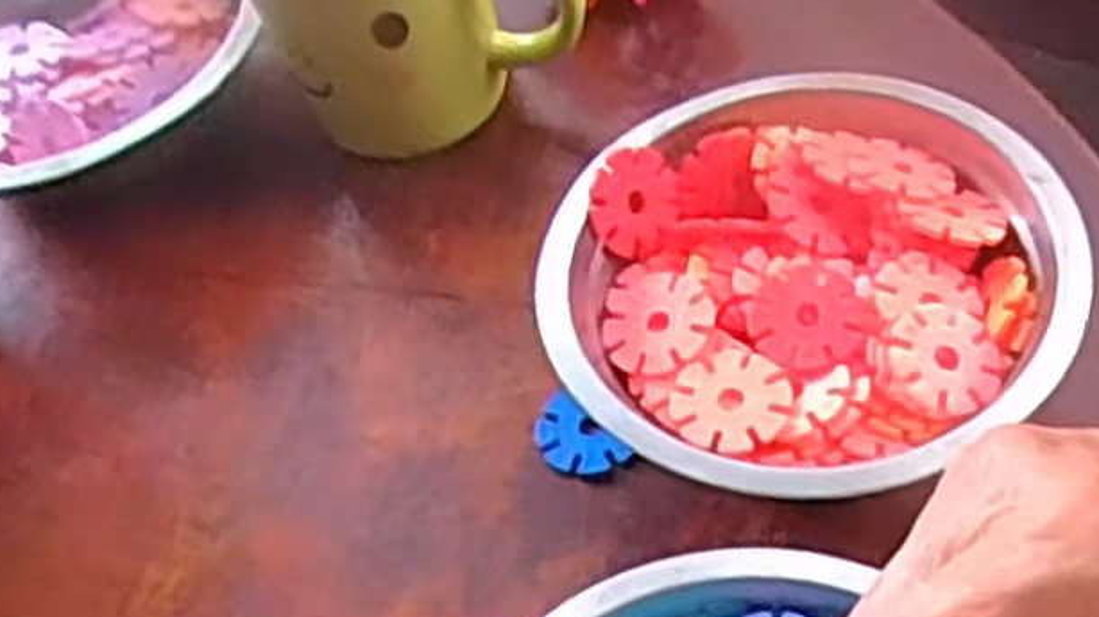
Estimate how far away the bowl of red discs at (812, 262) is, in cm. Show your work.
Edge pixels: (531, 296), (1092, 293)
Physical size: about 16.0 cm
Size in pixels = sqrt((1092 - 531)^2 + (296 - 293)^2) = 561 px
Focal length: about 1330 px
Depth = focal length * physical size / size in pixels = 1330 * 16.0 / 561 = 37.9 cm
